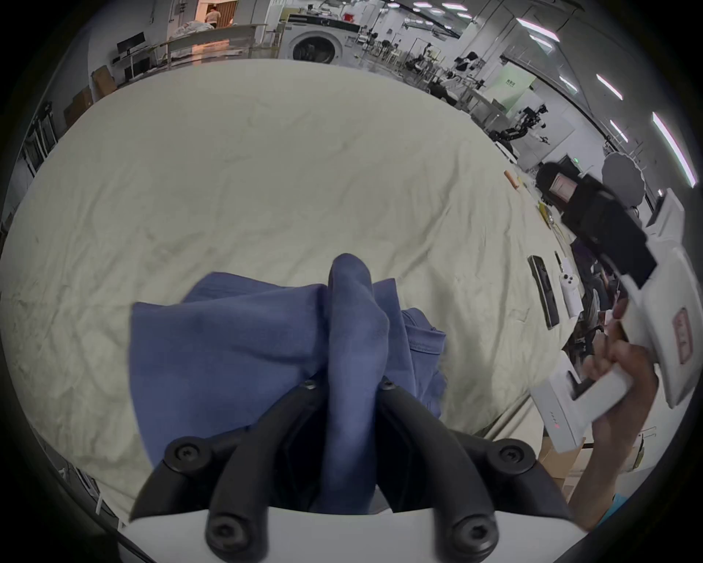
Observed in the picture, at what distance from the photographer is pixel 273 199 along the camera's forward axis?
0.618 feet

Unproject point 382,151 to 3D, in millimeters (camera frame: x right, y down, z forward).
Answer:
(48, -205, 281)

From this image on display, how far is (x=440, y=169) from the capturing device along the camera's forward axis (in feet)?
1.054

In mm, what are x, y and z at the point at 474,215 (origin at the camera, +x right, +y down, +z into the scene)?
(208, -113, 301)

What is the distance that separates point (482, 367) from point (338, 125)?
408mm

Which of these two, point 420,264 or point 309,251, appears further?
point 420,264

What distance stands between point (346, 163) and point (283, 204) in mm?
111

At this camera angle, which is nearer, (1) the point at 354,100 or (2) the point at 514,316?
(2) the point at 514,316

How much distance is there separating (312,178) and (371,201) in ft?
0.240

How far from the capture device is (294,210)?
7.55 inches

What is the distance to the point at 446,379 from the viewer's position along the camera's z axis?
18.4 centimetres

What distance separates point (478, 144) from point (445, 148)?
30.7 centimetres

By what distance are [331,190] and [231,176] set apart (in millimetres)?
115

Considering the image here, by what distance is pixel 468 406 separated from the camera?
0.181 meters

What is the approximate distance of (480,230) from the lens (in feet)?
0.954

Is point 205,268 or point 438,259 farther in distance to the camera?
point 438,259

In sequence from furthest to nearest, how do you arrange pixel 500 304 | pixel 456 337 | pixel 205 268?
pixel 500 304, pixel 456 337, pixel 205 268

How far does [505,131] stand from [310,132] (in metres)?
4.418

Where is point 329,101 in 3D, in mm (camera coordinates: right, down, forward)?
(-45, -360, 310)

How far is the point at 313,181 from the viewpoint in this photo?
213 mm

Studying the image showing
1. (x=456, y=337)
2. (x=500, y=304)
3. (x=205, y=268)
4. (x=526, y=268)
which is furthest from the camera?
(x=526, y=268)

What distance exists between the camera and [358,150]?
10.33 inches

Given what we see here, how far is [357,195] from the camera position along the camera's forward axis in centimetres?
22.6
